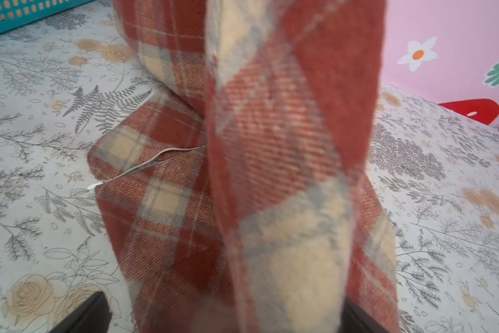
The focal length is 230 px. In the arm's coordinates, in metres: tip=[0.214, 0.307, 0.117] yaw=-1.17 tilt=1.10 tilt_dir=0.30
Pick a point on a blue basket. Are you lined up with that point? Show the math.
Blue basket: pixel (4, 7)
Spot straight below the gripper: (189, 325)
Gap right in the picture ≈ -0.258 m
Gap up in the picture ≈ 0.311 m
Picture right, in the arm's axes = (cos(yaw), sin(yaw)) = (cos(-1.17), sin(-1.17)) = (0.390, -0.921)
Picture up, in the arm's axes = (-sin(yaw), cos(yaw)) = (0.921, 0.390)
Move = gap right × picture right + gap up × picture up = -0.258 × (0.390, -0.921) + 0.311 × (0.921, 0.390) = (0.186, 0.359) m
New position = tip + move = (0.214, 0.307) + (0.186, 0.359) = (0.400, 0.666) m
Distance to move = √(0.186² + 0.359²) = 0.404 m
Lined up (within 0.02 m)? 0.404 ≥ 0.02, so no
